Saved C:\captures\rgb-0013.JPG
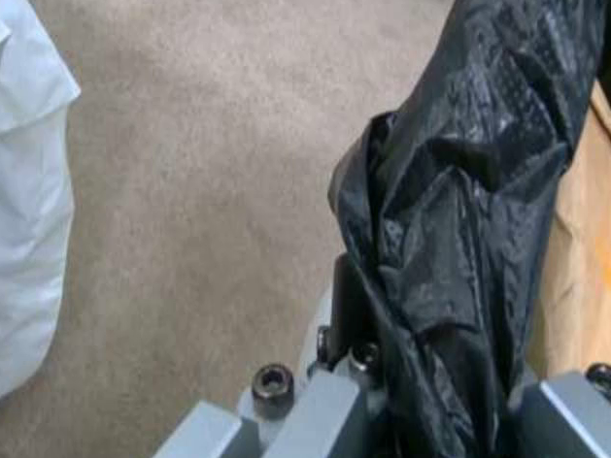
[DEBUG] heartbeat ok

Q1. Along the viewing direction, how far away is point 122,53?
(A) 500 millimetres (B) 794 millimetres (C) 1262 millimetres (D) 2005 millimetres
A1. B

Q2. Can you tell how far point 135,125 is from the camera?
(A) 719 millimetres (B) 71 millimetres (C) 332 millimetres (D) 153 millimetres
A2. A

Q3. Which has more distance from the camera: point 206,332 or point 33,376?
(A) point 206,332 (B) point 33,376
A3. A

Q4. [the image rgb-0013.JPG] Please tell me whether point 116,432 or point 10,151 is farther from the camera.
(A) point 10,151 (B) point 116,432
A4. B

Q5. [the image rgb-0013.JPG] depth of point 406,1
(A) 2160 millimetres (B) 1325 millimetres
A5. B

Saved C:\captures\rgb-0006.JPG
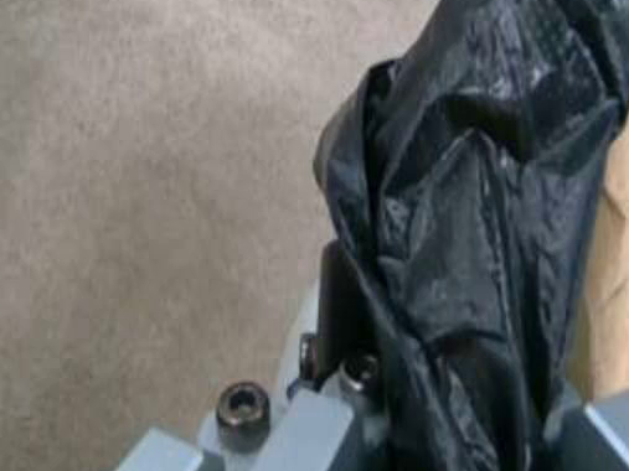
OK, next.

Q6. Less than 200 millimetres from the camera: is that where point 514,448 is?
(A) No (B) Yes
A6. B

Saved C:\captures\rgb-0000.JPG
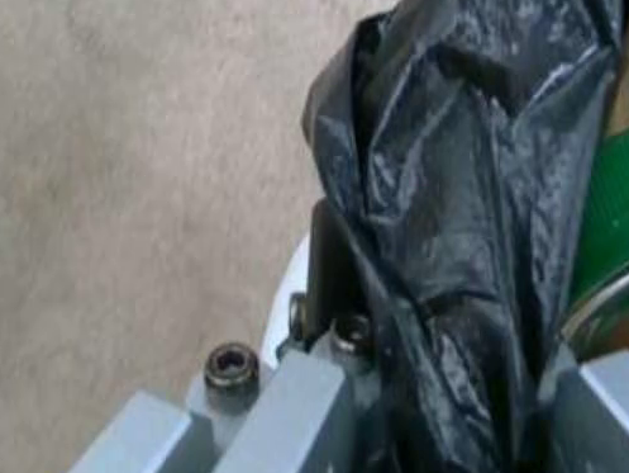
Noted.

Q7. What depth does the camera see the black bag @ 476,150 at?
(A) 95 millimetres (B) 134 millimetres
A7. A

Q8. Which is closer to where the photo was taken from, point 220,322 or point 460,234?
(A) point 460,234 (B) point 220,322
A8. A

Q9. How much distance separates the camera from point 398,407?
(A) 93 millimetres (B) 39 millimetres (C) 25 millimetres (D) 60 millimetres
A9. A

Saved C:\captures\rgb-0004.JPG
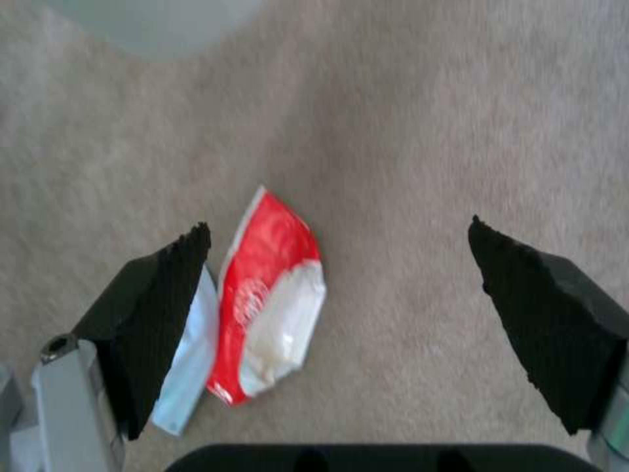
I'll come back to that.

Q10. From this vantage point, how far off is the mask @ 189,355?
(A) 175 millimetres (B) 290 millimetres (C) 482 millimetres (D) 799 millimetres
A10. B

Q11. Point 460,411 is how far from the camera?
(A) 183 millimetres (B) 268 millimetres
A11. B

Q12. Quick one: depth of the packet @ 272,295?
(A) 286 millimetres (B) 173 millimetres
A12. A

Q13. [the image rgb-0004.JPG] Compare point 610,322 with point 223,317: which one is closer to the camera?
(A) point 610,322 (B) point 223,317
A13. A

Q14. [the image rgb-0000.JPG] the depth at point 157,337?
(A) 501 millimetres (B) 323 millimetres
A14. A

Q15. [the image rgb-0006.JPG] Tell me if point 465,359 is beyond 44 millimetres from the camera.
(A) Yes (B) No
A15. A

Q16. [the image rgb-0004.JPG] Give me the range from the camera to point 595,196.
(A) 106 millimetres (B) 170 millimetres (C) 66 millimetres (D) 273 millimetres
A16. D

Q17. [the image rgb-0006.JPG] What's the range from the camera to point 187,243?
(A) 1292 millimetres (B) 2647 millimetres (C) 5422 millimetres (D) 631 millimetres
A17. D

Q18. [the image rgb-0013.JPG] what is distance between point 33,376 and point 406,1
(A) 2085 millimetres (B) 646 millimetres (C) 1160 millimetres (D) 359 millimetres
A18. C

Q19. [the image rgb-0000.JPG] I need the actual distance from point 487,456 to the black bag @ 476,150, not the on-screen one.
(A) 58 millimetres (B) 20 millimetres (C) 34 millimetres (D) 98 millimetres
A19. C

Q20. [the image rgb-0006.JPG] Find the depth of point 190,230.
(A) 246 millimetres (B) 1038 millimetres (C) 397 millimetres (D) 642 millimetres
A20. D

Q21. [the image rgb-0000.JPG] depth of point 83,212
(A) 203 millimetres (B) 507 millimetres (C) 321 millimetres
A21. B

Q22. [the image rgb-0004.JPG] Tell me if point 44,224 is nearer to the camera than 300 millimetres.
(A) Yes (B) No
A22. B

